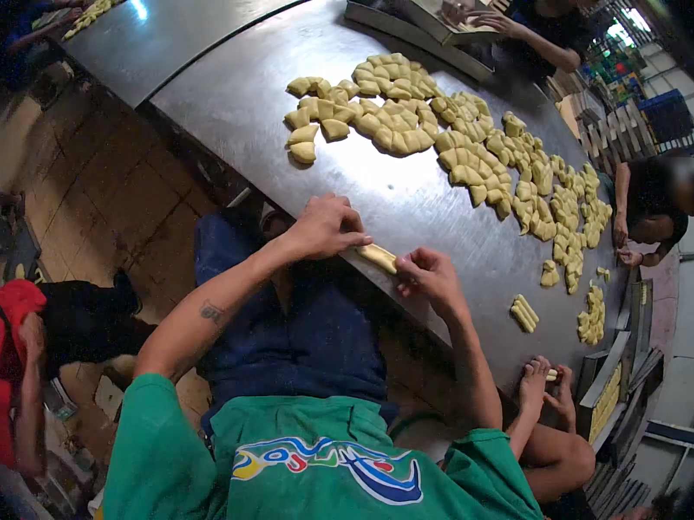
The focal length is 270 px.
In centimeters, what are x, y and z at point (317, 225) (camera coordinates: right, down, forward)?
(-3.8, -4.4, 33.9)

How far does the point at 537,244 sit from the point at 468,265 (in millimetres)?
244

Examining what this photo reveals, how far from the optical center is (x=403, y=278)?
1.404ft

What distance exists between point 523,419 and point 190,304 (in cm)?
64.4

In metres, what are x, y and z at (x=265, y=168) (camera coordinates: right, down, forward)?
(-0.127, -0.145, 0.392)

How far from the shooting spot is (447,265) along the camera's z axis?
38.0 cm

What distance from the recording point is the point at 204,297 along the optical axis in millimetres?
268

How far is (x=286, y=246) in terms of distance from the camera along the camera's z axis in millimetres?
326

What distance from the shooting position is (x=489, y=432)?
27.3 centimetres

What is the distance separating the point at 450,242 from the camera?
46.5cm

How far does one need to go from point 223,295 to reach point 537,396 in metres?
0.657

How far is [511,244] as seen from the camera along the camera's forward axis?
0.506m

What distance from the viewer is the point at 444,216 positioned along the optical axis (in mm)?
466

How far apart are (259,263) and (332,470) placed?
263 millimetres

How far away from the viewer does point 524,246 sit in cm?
51.5

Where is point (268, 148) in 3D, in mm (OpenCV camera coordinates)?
(-127, -182, 396)
